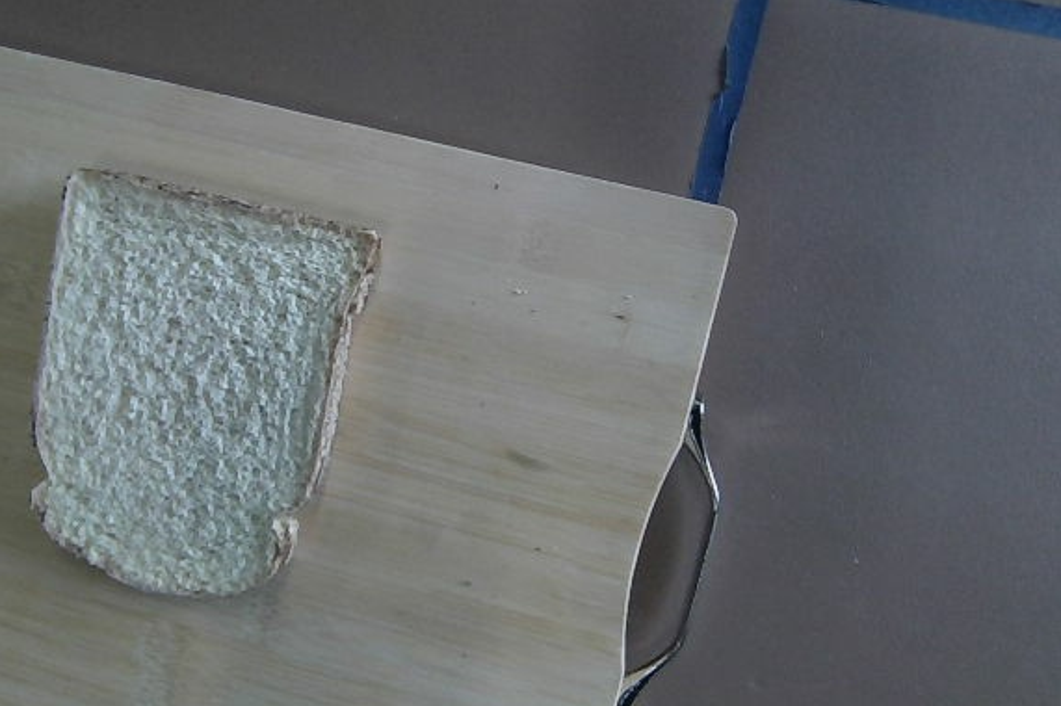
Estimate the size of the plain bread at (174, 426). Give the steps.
Physical size: about 14.3 cm
Edge pixels: (137, 587), (227, 200)
Size in the image = sqrt((227 - 137)^2 + (587 - 200)^2) = 397 px
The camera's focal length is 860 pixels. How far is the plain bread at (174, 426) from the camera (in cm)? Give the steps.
Distance = focal length * physical size / size in the image = 860 * 14.3 / 397 = 31.0 cm
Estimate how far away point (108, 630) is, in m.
0.315
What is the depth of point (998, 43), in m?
0.292
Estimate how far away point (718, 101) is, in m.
0.301
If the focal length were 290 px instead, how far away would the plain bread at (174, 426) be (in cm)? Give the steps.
Distance = focal length * physical size / size in the image = 290 * 14.3 / 397 = 10.4 cm
